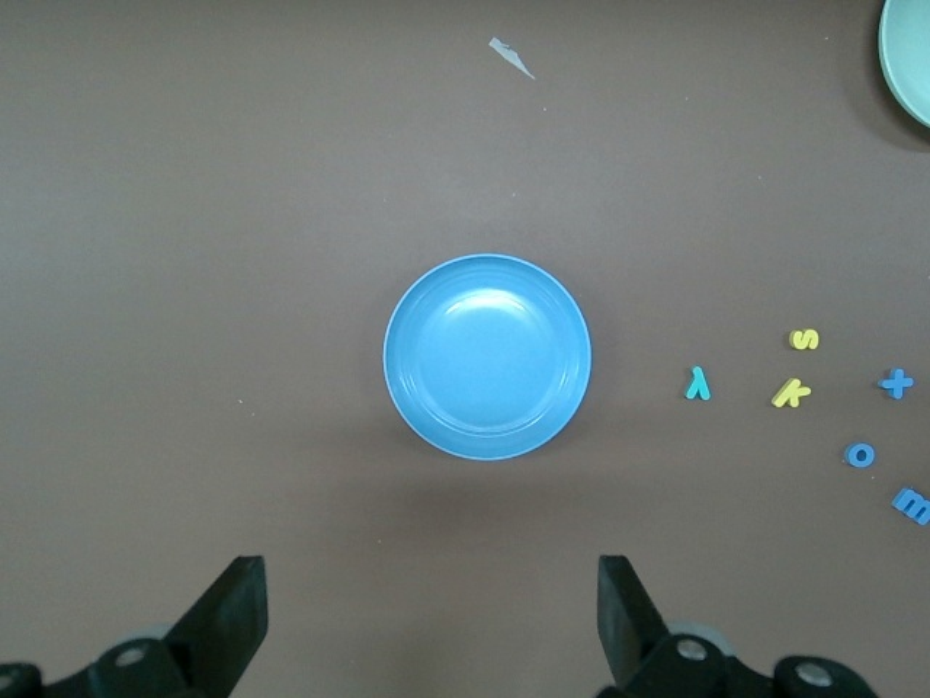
For alignment with the blue plate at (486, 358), is a rightward move of the end effector required? (yes/no) Yes
Moving forward 0.58 metres along where it's aimed, does the hand stay short of the blue plate? (yes/no) No
